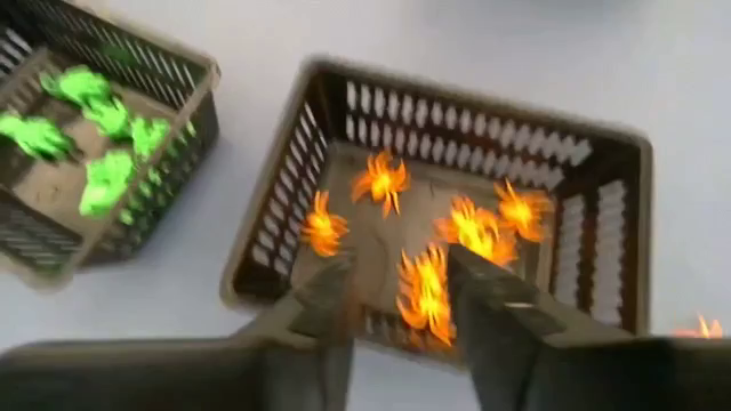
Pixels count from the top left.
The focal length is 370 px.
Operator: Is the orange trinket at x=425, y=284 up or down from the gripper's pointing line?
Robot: Down.
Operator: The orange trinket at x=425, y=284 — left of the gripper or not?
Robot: nope
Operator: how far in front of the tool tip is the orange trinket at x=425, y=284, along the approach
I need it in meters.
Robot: 0.061 meters forward.
